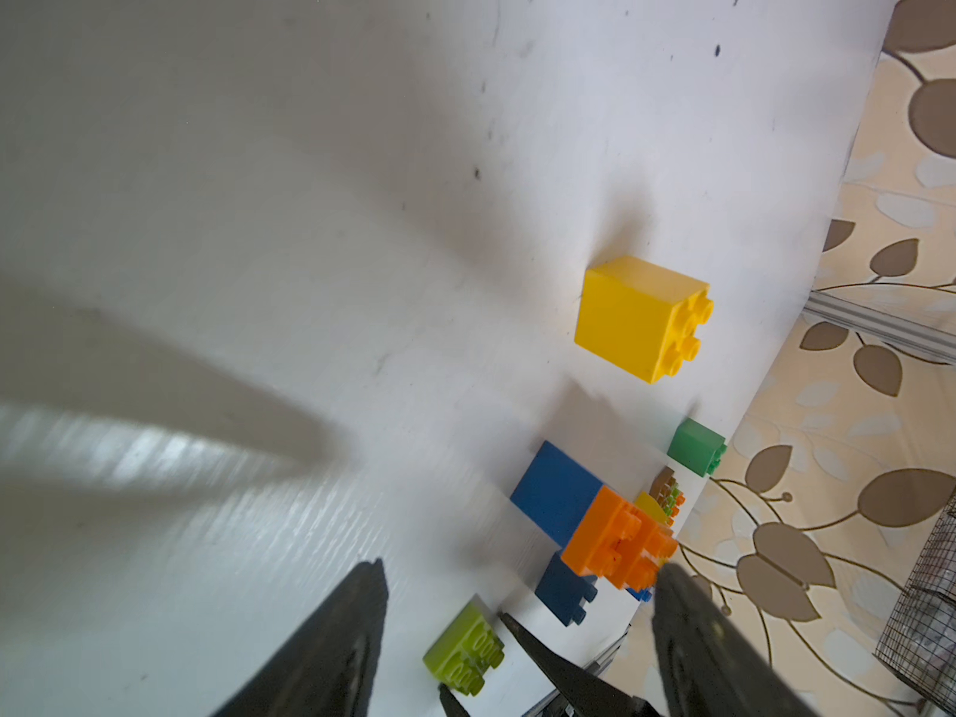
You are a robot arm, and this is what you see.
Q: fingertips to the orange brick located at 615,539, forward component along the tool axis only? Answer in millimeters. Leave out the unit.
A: 56
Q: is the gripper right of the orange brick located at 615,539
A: No
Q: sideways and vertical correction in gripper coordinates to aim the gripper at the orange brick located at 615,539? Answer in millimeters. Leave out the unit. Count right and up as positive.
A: [40, -53]
